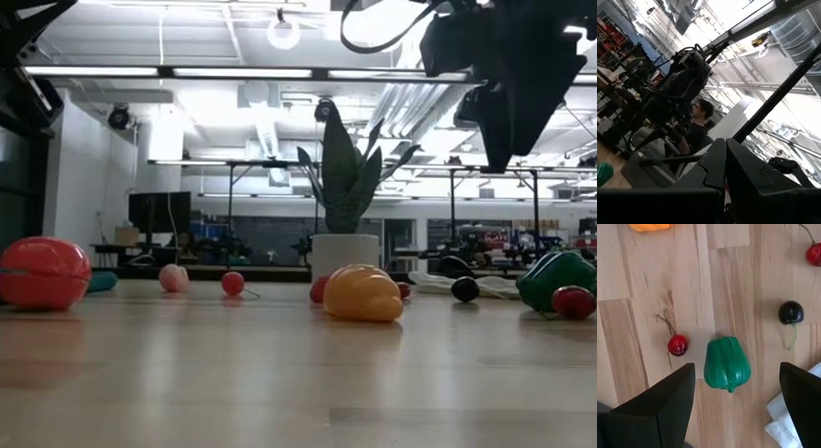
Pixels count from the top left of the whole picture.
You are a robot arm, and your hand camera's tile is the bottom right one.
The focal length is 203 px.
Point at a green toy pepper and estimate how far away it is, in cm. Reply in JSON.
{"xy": [727, 364], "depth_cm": 19.3}
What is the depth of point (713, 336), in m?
0.232
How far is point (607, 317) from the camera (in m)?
0.233
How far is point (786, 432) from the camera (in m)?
0.227
